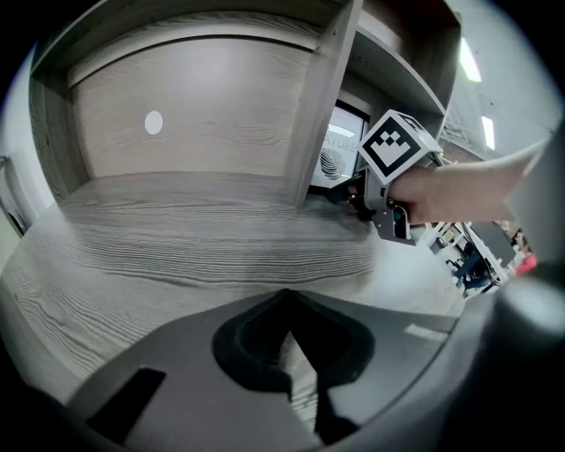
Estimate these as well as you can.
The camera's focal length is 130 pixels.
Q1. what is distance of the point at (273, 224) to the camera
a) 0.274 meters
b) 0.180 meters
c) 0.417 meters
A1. b

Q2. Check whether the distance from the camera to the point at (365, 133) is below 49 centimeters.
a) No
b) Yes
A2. b

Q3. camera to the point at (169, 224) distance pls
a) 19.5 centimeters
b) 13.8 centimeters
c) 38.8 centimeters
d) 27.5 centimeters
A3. b

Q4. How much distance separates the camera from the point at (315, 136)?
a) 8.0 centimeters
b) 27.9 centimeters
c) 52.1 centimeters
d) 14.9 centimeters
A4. d

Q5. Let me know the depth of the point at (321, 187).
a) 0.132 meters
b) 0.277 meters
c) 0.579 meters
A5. b

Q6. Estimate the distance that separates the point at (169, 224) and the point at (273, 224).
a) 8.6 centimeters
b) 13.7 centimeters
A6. b

